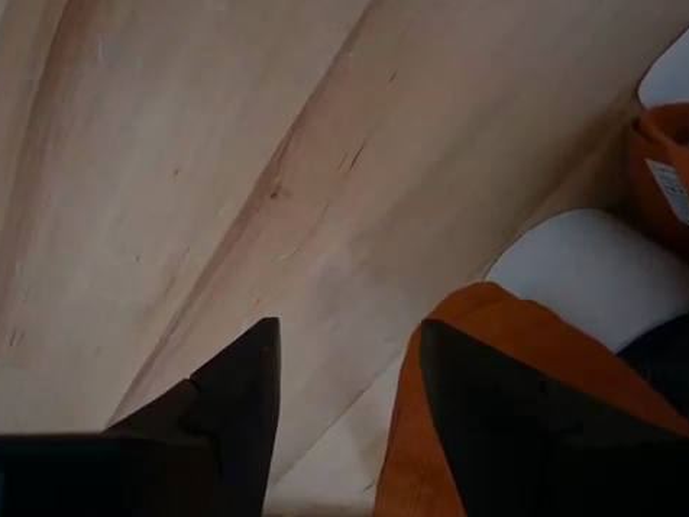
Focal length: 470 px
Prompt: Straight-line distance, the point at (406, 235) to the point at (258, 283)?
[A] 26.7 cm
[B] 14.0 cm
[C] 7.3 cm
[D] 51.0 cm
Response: [C] 7.3 cm

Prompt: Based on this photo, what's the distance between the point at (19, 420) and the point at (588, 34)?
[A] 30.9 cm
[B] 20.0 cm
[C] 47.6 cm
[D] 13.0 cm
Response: [A] 30.9 cm

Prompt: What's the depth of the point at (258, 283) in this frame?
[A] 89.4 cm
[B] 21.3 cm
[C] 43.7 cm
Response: [B] 21.3 cm

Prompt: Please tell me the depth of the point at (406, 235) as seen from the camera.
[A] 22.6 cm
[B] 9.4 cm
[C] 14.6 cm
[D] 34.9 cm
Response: [A] 22.6 cm

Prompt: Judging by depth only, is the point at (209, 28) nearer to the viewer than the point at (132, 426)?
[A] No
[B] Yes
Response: [A] No

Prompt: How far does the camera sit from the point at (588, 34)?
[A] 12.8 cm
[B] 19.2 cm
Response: [B] 19.2 cm

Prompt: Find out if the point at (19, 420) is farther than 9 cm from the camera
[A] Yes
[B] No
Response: [A] Yes

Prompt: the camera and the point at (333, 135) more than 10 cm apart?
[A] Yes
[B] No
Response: [A] Yes

